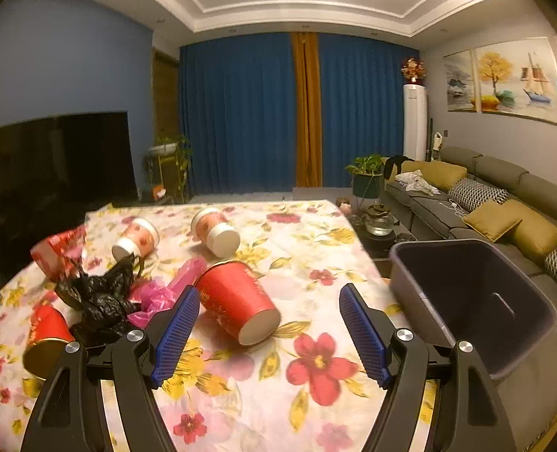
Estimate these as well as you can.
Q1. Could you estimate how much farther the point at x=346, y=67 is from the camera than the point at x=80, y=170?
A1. Approximately 5.0ft.

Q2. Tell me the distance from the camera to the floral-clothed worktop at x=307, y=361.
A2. Approximately 0.6ft.

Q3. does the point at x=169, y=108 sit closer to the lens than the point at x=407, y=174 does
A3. No.

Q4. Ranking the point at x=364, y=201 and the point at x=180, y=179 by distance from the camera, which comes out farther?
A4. The point at x=180, y=179.

